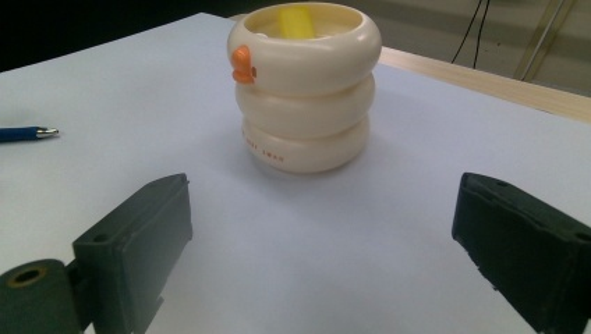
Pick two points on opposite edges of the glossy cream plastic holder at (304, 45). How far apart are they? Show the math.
Real size ≈ 9.3 cm
Opposite edges: (236, 87), (374, 87)
Apparent size = 374 - 236 = 138 px
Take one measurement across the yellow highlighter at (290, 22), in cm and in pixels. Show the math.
Real size ≈ 2.4 cm
Opposite edges: (279, 22), (311, 22)
Apparent size = 311 - 279 = 32 px
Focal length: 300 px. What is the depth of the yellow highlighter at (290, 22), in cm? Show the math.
Depth = focal length × real size / apparent size = 300 × 2.4 / 32 = 22.5 cm
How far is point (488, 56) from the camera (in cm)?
125.2
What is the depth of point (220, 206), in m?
0.210
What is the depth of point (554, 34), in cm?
110.5
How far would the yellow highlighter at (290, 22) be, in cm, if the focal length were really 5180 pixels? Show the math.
Depth = focal length × real size / apparent size = 5180 × 2.4 / 32 = 388.5 cm
